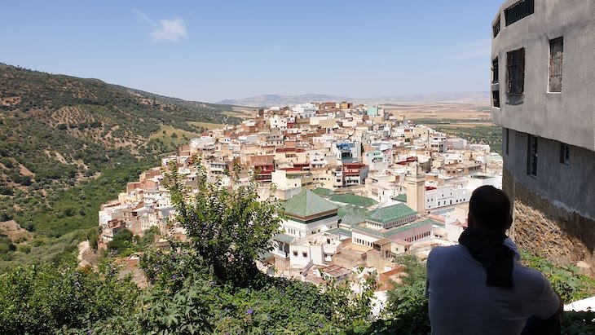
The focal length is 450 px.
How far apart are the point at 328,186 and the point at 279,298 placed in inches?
1403

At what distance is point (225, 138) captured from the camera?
215ft

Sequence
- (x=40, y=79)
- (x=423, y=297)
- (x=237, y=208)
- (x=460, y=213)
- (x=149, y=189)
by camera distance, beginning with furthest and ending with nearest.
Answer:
(x=40, y=79) → (x=149, y=189) → (x=460, y=213) → (x=237, y=208) → (x=423, y=297)

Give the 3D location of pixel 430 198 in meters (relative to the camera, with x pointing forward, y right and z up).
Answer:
(35.00, 10.41, -2.42)

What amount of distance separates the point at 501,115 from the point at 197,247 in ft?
17.9

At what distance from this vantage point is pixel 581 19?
4.26 m

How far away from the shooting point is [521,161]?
6.91 m

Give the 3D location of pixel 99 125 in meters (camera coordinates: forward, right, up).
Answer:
(72.12, -31.82, 6.82)

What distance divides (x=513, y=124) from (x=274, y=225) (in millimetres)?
4189

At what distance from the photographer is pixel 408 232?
2570 cm

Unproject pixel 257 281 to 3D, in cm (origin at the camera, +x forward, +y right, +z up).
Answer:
(793, -70, -202)

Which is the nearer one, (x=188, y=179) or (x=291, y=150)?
(x=188, y=179)

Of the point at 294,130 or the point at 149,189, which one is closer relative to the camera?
the point at 149,189

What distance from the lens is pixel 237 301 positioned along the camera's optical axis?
637 centimetres

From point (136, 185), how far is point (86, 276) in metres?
40.4

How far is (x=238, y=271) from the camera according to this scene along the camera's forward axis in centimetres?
788

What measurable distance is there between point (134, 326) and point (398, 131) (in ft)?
215

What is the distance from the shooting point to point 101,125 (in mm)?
72562

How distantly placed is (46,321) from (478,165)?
44.1 meters

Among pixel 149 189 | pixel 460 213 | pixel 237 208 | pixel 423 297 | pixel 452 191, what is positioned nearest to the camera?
pixel 423 297

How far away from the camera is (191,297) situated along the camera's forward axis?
4.16 metres

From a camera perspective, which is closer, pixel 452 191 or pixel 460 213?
pixel 460 213

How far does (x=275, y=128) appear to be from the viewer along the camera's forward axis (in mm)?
67875
